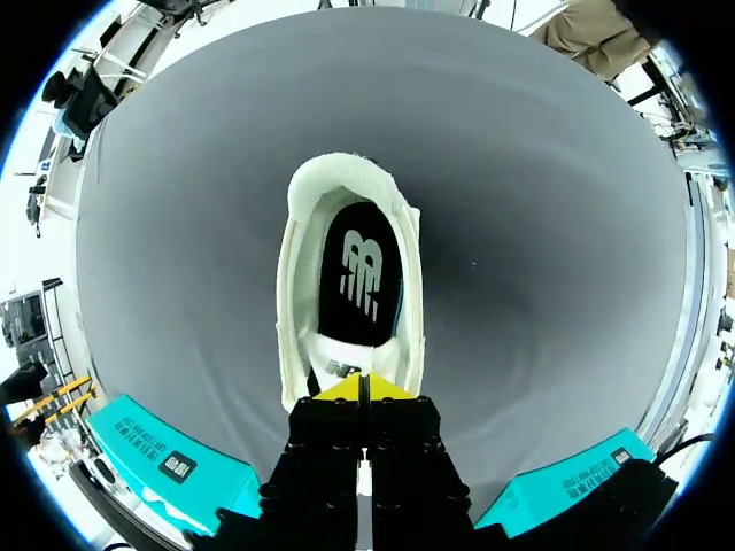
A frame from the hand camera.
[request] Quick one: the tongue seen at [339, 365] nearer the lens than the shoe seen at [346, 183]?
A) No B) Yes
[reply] A) No
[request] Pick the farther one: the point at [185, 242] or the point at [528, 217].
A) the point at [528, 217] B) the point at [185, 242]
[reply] B) the point at [185, 242]
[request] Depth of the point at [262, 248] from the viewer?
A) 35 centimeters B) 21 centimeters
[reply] B) 21 centimeters
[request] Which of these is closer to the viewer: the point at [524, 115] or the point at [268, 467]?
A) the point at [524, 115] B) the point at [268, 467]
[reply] A) the point at [524, 115]
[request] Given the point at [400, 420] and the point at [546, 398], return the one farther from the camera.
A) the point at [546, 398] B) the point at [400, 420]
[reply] A) the point at [546, 398]
